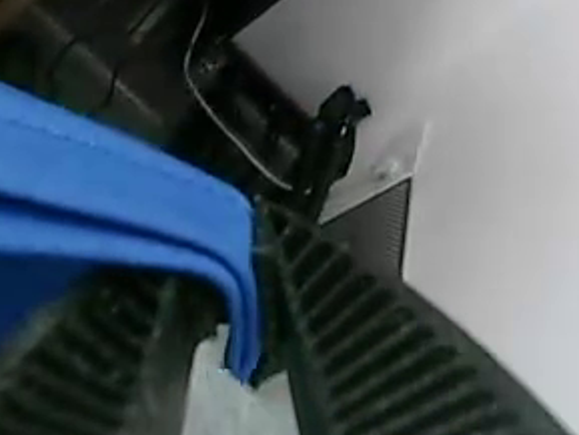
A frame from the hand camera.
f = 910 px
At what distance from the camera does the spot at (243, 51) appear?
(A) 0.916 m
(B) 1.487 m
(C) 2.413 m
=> B
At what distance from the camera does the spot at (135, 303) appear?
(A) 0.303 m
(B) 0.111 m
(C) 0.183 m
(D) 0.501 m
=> B
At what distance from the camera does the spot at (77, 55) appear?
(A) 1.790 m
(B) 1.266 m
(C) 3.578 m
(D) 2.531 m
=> B
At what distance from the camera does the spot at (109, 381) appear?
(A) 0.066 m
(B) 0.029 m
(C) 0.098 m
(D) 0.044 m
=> C
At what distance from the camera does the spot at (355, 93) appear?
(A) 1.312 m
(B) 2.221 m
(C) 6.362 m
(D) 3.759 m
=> A
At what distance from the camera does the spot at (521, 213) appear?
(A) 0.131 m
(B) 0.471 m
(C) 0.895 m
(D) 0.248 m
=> C
